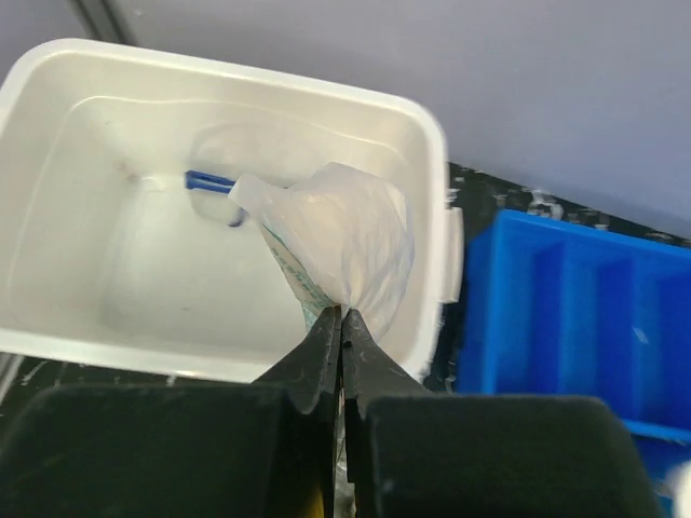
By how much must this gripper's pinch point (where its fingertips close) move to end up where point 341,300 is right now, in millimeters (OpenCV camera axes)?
(0, -6, -5)

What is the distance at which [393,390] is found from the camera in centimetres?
8.0

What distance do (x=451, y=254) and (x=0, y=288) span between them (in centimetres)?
33.6

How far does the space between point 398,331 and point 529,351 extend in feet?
0.785

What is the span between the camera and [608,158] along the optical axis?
17.75 inches

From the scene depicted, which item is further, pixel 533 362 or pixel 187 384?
pixel 533 362

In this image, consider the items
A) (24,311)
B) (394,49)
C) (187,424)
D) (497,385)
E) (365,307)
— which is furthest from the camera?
(497,385)

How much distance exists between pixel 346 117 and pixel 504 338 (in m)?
0.302

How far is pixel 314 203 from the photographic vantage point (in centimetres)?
15.4

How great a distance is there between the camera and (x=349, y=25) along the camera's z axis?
0.376 meters

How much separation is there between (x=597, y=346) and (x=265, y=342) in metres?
0.380

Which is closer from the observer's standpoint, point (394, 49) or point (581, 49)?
point (581, 49)

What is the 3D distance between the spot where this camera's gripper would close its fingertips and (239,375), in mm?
148

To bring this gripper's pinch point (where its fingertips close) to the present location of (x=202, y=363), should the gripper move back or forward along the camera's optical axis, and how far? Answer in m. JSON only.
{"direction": "forward", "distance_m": 0.121}

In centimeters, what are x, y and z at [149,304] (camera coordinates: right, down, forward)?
(-20.8, 4.4, 44.0)

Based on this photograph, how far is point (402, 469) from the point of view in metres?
0.030

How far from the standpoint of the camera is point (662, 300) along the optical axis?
1.662 ft

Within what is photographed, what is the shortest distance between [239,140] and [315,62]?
0.118m

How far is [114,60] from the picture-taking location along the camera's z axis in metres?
0.316

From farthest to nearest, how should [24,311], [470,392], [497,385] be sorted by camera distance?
[497,385] → [470,392] → [24,311]

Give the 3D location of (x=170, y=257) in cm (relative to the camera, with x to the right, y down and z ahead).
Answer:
(-19.2, -0.6, 45.6)

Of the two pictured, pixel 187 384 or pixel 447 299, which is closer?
pixel 447 299

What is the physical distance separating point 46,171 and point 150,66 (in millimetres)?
121

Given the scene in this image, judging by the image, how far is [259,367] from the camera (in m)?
0.275

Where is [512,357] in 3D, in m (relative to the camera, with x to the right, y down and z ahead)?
(0.187, 0.107, 0.473)

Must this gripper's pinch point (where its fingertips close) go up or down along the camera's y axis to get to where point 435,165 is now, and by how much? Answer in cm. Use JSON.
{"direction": "up", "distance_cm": 9.5}

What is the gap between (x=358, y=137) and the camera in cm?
37.5
